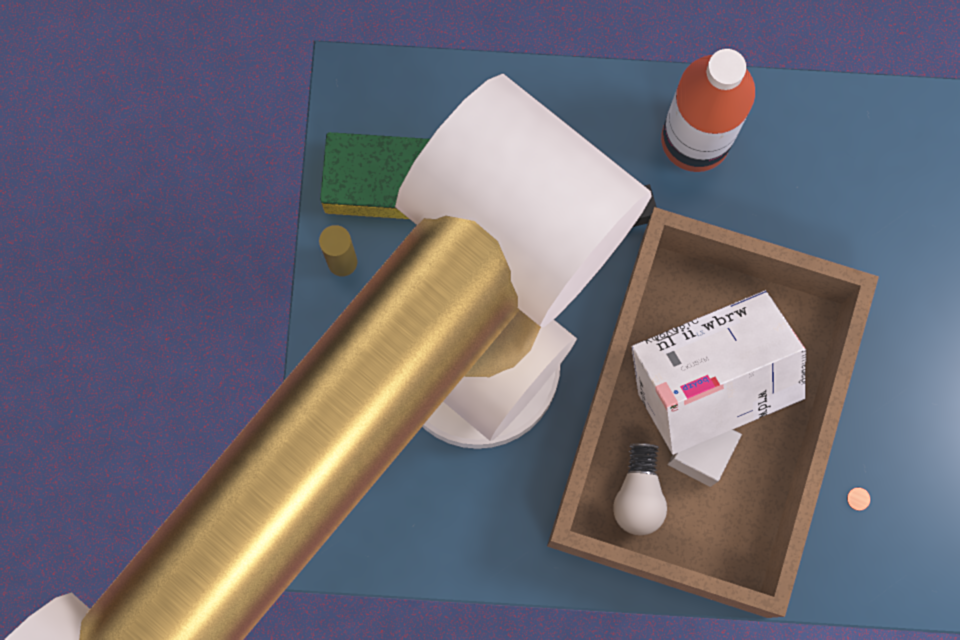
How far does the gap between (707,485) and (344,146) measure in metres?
0.440

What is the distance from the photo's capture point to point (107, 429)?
7.534 feet

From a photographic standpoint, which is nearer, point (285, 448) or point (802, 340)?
point (285, 448)

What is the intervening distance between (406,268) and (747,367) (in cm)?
41.1

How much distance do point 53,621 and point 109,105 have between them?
160.9 centimetres

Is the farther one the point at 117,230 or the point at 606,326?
the point at 117,230

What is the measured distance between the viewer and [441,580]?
1.328 metres

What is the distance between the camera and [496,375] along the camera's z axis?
46.95 inches

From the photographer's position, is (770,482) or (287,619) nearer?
(770,482)

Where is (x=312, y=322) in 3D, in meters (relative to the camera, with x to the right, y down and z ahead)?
(-0.150, 0.002, 1.375)

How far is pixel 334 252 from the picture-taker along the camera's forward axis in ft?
4.300

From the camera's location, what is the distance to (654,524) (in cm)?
129.9

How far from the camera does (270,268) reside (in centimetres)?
234.8

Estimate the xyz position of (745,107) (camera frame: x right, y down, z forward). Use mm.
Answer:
(222, -177, 1278)

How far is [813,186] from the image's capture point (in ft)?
4.602

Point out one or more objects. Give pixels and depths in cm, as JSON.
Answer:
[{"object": "box", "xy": [720, 371], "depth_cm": 124.1}, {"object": "sponge", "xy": [366, 173], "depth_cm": 136.3}]

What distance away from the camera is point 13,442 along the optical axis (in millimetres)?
2292

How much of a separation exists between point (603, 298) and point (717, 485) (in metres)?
0.195
